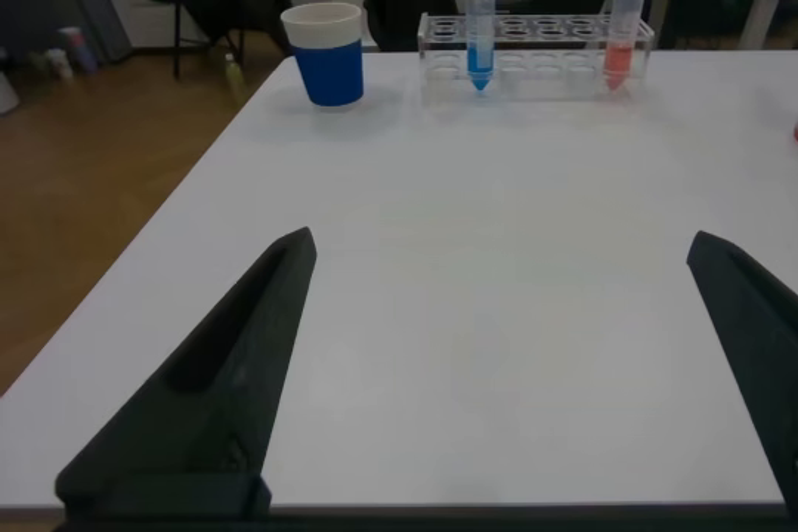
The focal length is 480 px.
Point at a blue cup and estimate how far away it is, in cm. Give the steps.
Pixel: (322, 24)
Edge pixels: (294, 55), (360, 53)
Apparent size = sqrt((360 - 294)^2 + (55 - 53)^2) = 66 px
Physical size ≈ 6.4 cm
Distance = focal length * physical size / apparent size = 480 * 6.4 / 66 = 46.5 cm
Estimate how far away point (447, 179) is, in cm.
40.5
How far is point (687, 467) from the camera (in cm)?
22.4
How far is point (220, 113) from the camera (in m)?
2.150
